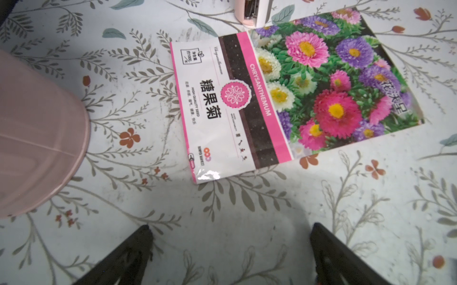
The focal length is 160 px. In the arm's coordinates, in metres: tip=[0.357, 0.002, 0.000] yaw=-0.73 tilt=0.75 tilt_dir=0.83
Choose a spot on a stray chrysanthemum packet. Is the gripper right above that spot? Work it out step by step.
Stray chrysanthemum packet: pixel (284, 91)
Going straight down, the gripper lands at: (228, 232)
Offset right in the picture ≈ 0.042 m
Offset up in the picture ≈ 0.088 m
Picture right, in the arm's axes = (cos(yaw), sin(yaw)) = (cos(-0.73), sin(-0.73)) = (0.745, -0.667)
Picture up, in the arm's axes = (-sin(yaw), cos(yaw)) = (0.667, 0.745)
Move = offset right × picture right + offset up × picture up = 0.042 × (0.745, -0.667) + 0.088 × (0.667, 0.745) = (0.090, 0.038) m
New position = tip + move = (0.357, 0.002) + (0.090, 0.038) = (0.447, 0.040) m
Length of the move = √(0.090² + 0.038²) = 0.098 m
Lined up (within 0.02 m)? 0.098 ≥ 0.02, so no
